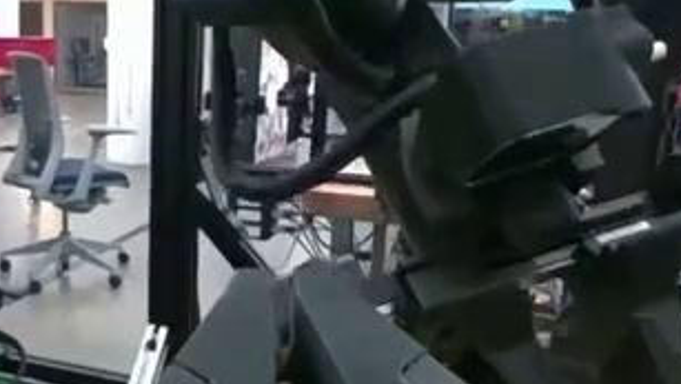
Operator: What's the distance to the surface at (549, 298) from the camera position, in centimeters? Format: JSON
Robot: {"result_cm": 25.4}
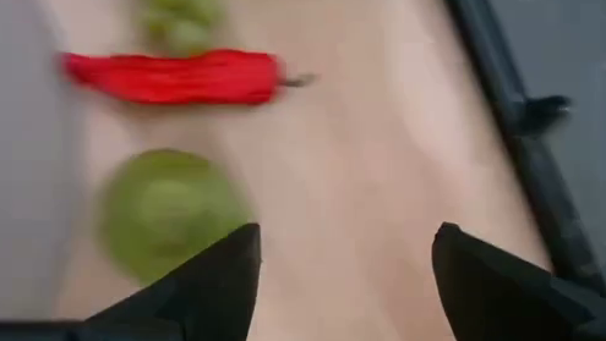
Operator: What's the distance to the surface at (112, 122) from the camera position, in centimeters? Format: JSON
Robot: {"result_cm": 21.8}
